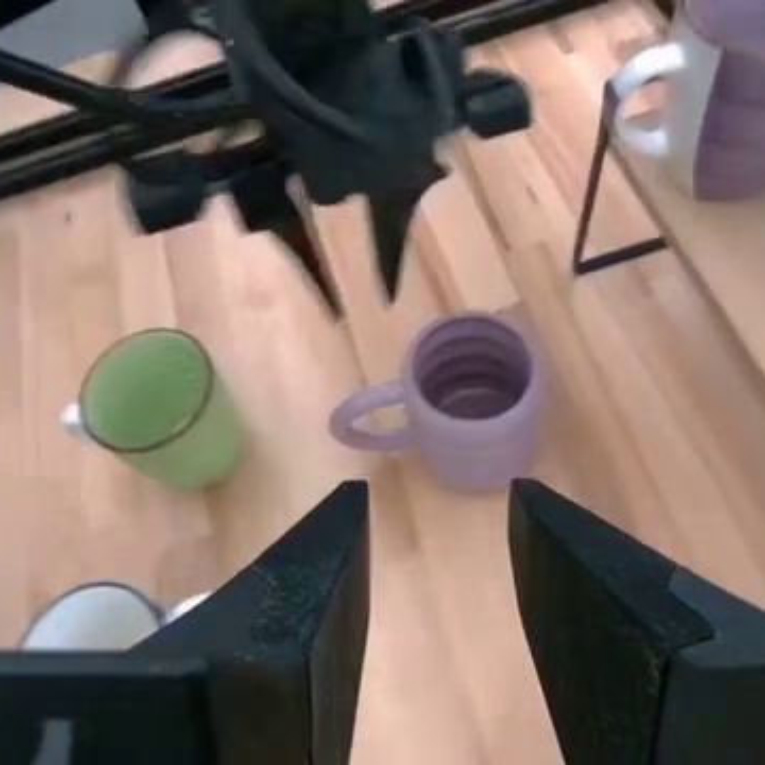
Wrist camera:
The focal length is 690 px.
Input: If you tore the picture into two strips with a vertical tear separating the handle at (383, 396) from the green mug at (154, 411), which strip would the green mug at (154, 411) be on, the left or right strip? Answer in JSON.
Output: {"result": "left"}
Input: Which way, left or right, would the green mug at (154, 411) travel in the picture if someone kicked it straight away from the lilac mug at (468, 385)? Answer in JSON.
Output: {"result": "left"}
